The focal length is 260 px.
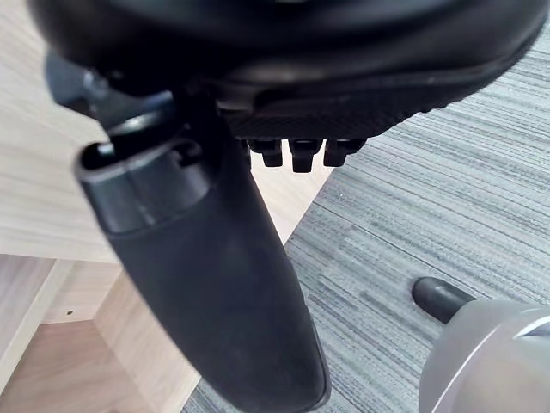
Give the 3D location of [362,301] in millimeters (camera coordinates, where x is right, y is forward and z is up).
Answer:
(174, 552, -198)

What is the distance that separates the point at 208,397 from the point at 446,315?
56.7cm

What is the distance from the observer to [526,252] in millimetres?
469

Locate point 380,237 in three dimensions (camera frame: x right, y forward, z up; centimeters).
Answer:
(21.9, 56.9, -6.3)

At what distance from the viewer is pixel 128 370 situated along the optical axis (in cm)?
65.1

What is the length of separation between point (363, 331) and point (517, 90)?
0.593 m

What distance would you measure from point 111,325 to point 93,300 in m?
0.083

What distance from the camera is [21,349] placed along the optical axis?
26.3cm

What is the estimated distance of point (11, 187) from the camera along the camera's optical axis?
0.174 meters

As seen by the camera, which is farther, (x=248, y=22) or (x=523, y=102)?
(x=523, y=102)

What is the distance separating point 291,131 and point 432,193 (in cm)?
57.6

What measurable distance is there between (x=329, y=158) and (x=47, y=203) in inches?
8.32

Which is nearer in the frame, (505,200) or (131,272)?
(131,272)

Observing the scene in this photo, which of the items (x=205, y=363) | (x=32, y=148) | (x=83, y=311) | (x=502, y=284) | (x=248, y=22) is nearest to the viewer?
(x=248, y=22)

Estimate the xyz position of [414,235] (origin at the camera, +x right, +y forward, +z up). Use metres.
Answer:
(0.281, 0.545, -0.057)

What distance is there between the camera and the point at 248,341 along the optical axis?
6.9 cm

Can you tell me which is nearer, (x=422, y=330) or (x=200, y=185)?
(x=200, y=185)

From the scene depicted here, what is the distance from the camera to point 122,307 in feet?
2.315

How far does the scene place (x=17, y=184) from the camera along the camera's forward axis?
17.5 cm

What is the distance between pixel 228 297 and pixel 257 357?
22mm

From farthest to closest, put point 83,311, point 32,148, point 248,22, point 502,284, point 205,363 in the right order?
1. point 83,311
2. point 502,284
3. point 32,148
4. point 205,363
5. point 248,22

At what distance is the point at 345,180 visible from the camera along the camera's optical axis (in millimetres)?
630

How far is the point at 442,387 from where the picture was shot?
0.720ft
